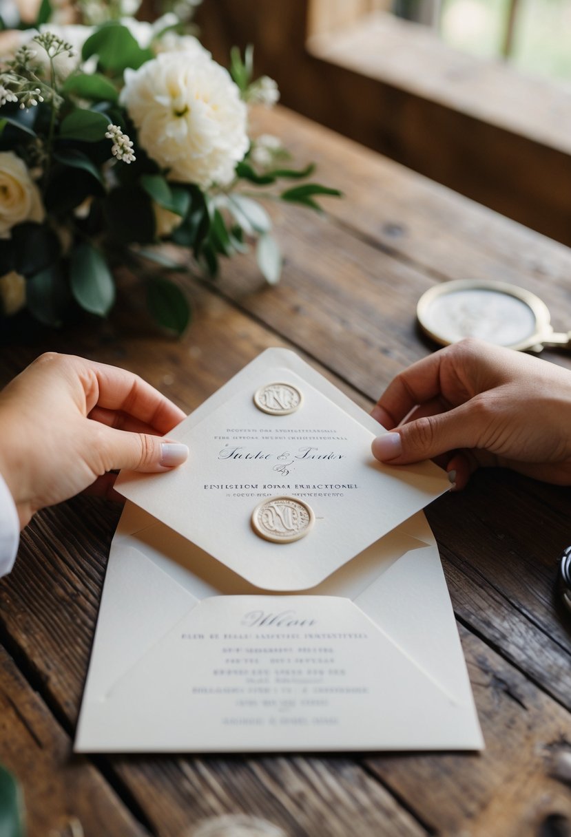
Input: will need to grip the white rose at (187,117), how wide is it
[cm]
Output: 8.0 centimetres
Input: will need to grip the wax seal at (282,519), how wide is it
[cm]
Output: 3.0 centimetres
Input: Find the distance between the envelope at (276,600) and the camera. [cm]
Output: 52.2 centimetres
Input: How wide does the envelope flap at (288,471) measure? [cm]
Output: 16.1 centimetres
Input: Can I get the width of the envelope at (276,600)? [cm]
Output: 17.7 centimetres
